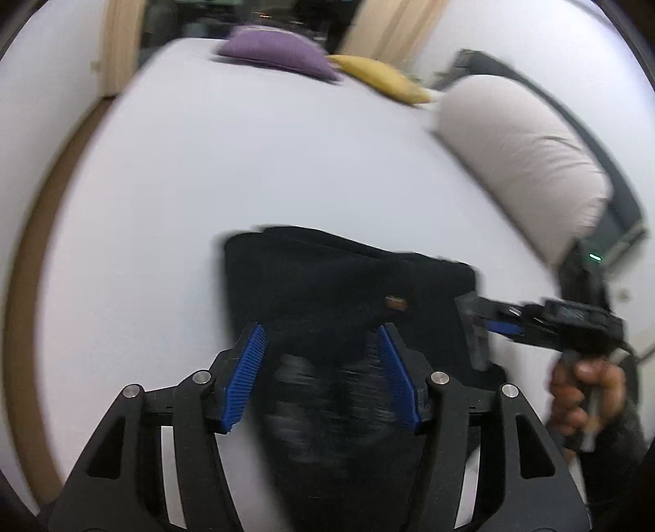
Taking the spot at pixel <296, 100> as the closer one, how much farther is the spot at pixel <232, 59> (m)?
0.091m, approximately.
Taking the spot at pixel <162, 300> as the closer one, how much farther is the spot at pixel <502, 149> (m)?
0.373m, approximately.
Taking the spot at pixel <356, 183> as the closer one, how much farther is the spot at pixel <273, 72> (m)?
0.222m, approximately.
